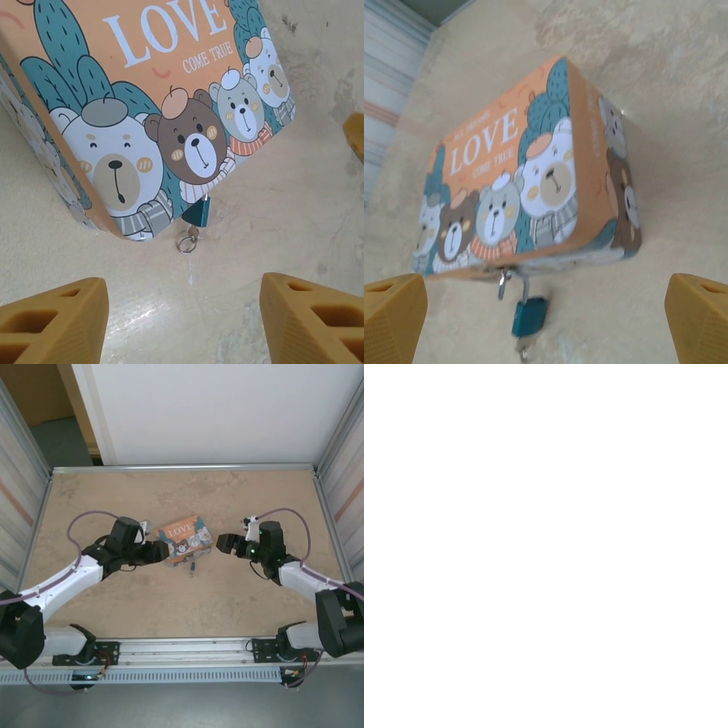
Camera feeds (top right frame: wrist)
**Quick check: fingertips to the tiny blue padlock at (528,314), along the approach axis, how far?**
8.0 centimeters.

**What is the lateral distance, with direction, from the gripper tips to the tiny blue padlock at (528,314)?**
1.4 centimeters left.

